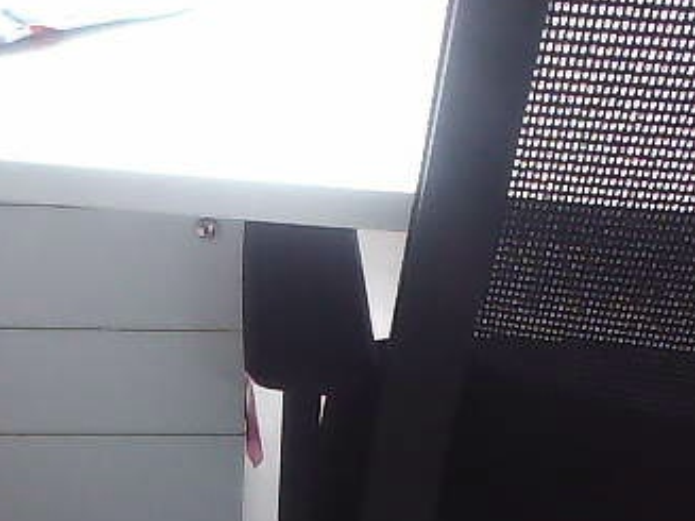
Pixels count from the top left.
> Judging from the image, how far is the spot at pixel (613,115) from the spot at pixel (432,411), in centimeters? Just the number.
15.3
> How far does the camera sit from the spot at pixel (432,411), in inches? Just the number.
17.6
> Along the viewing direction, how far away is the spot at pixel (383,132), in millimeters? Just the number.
566
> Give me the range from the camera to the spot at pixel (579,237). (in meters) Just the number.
0.426
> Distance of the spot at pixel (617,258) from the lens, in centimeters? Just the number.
43.1
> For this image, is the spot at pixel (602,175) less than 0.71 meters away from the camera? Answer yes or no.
yes
